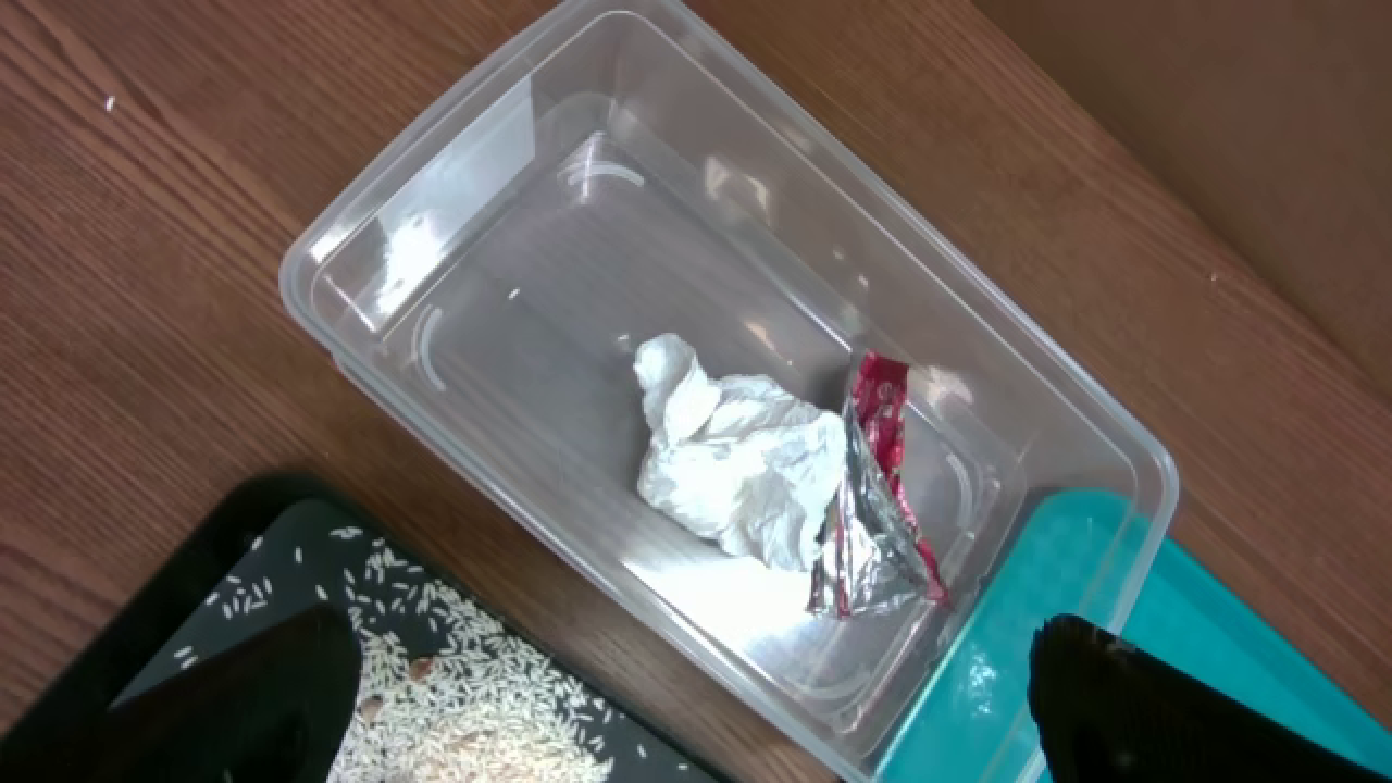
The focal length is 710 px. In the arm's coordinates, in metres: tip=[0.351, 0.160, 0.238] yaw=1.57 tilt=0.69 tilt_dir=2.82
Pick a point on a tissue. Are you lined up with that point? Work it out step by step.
Tissue: pixel (747, 446)
Spot straight below the gripper: (560, 563)
Offset right in the picture ≈ 0.077 m
Offset up in the picture ≈ 0.052 m
Picture right, in the arm's axes = (cos(yaw), sin(yaw)) = (cos(1.57), sin(1.57)) = (0.001, 1.000)
Picture up, in the arm's axes = (-sin(yaw), cos(yaw)) = (-1.000, 0.001)
Move = offset right × picture right + offset up × picture up = 0.077 × (0.001, 1.000) + 0.052 × (-1.000, 0.001) = (-0.052, 0.077) m
Goal = tip + move = (0.351, 0.160) + (-0.052, 0.077) = (0.299, 0.237) m
Length of the move = √((-0.052)² + 0.077²) = 0.093 m
Lined up (within 0.02 m)? 0.093 ≥ 0.02, so no
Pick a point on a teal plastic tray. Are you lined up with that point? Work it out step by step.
Teal plastic tray: pixel (968, 740)
Spot straight below the gripper: (560, 563)
Offset right in the picture ≈ 0.209 m
Offset up in the picture ≈ -0.089 m
Picture right, in the arm's axes = (cos(yaw), sin(yaw)) = (cos(1.57), sin(1.57)) = (0.001, 1.000)
Picture up, in the arm's axes = (-sin(yaw), cos(yaw)) = (-1.000, 0.001)
Move = offset right × picture right + offset up × picture up = 0.209 × (0.001, 1.000) + (-0.089) × (-1.000, 0.001) = (0.089, 0.209) m
Goal = tip + move = (0.351, 0.160) + (0.089, 0.209) = (0.440, 0.369) m
Length of the move = √(0.089² + 0.209²) = 0.227 m
Lined up (within 0.02 m)? 0.227 ≥ 0.02, so no
